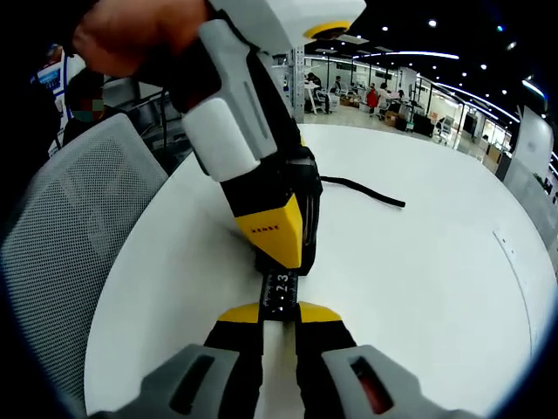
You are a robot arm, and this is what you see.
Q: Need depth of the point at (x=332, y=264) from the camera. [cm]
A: ~15.1cm
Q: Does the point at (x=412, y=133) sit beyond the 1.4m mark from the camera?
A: yes
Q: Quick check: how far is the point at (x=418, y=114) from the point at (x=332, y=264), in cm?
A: ~522.0cm
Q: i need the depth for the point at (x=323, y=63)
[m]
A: ~4.121m
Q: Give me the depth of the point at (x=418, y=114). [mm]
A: ~3184mm
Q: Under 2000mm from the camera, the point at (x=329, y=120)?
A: no
